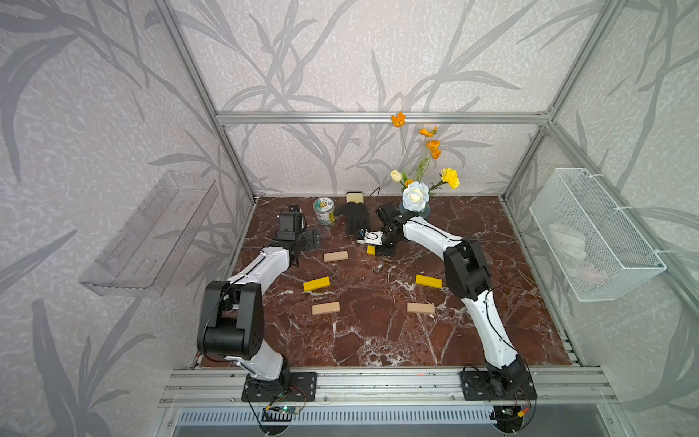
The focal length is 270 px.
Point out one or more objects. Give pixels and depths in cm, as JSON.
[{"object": "lower left wooden block", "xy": [332, 307], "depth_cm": 89.2}, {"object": "white wire basket", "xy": [585, 237], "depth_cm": 78.5}, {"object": "aluminium front rail", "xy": [182, 388], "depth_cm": 76.7}, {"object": "white cloth in basket", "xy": [571, 245], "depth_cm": 77.4}, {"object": "green tin can", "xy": [324, 207], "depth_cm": 108.5}]
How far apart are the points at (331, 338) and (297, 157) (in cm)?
71.0
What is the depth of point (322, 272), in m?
0.99
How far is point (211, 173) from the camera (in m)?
0.98
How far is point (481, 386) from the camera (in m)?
0.75
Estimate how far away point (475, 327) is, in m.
0.68
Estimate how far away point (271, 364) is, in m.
0.61
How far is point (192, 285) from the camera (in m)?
0.87
